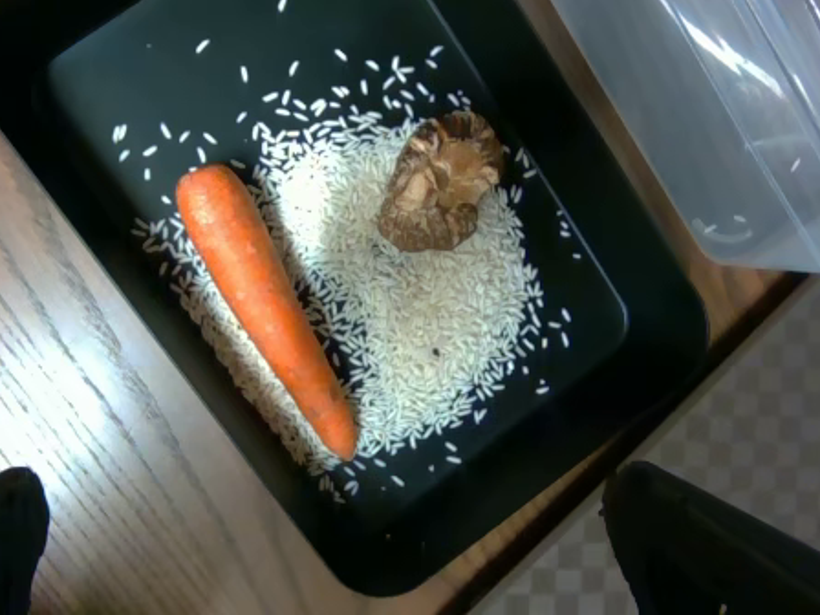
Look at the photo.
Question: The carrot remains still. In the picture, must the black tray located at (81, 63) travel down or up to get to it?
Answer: down

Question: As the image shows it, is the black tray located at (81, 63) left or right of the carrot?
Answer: left

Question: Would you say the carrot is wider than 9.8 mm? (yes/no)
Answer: Yes.

